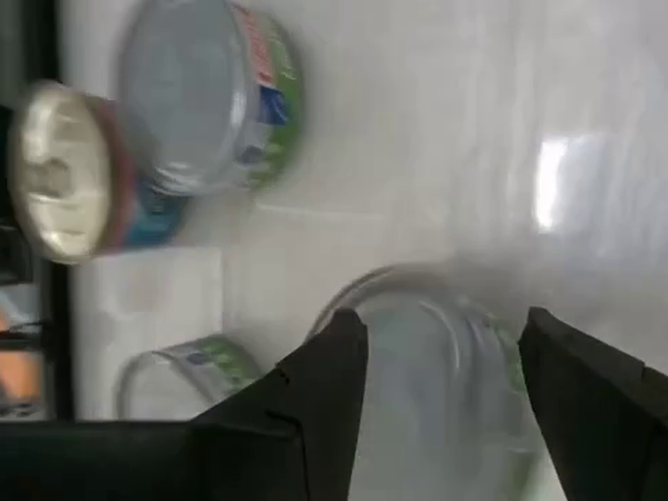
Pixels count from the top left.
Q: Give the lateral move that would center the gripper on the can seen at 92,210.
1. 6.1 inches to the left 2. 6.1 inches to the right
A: 1
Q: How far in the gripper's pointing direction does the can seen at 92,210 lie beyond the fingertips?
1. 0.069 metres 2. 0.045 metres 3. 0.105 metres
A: 3
